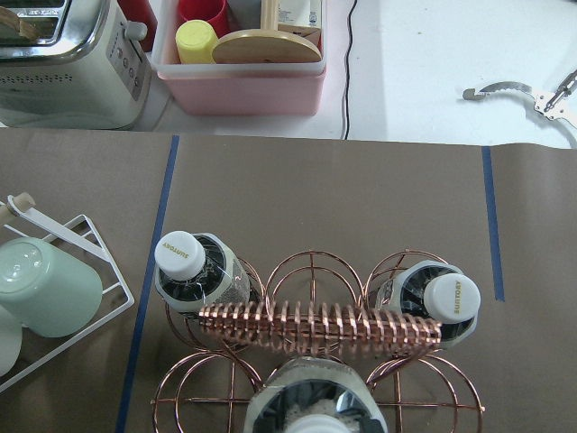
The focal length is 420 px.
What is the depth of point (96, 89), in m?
0.577
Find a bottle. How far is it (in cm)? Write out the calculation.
Location: (199, 272)
Edge pixels: (155, 284), (236, 258)
Size in pixels = √((236 - 155)² + (284 - 258)²) = 85 px
Actual size ≈ 6.0 cm
Distance = focal length × actual size / size in pixels = 420 × 6.0 / 85 = 29.6 cm
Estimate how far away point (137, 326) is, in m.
0.474
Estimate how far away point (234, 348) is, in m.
0.460
